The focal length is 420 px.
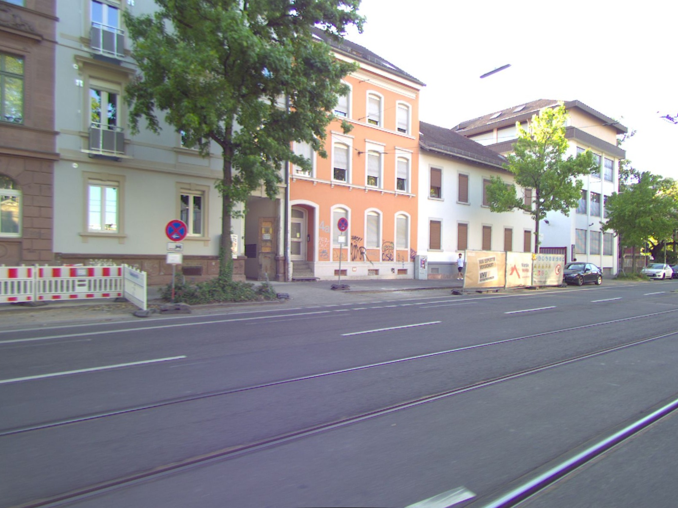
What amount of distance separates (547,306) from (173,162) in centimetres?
1473

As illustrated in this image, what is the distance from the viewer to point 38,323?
963 centimetres

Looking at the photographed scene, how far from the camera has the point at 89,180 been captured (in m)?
15.5

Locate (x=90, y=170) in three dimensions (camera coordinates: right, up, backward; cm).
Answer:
(-903, 291, -1538)

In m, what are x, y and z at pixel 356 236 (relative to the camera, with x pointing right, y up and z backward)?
(0.96, 0.90, -22.87)

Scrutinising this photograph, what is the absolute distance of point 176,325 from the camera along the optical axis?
29.2ft

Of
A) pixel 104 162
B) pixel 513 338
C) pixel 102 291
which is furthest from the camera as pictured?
pixel 104 162

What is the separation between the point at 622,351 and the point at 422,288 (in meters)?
12.9

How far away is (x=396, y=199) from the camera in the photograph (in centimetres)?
2473

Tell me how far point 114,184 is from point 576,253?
38.9m

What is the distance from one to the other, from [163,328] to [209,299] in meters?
4.14

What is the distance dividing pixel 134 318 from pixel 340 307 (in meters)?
5.37

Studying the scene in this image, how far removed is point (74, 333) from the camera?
8025mm

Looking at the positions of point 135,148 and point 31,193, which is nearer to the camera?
point 31,193

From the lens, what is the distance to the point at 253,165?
12.6m

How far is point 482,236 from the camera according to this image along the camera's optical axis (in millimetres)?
30031

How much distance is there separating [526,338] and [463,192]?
2221 centimetres

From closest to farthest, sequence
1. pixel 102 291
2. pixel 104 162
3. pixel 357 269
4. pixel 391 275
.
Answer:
pixel 102 291 < pixel 104 162 < pixel 357 269 < pixel 391 275

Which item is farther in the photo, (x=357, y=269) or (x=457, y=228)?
(x=457, y=228)

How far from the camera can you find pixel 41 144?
47.6ft

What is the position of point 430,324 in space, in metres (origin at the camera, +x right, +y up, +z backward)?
(2.04, -1.52, -9.25)

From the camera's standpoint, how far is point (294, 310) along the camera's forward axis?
11578 mm

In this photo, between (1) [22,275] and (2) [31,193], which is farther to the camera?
(2) [31,193]
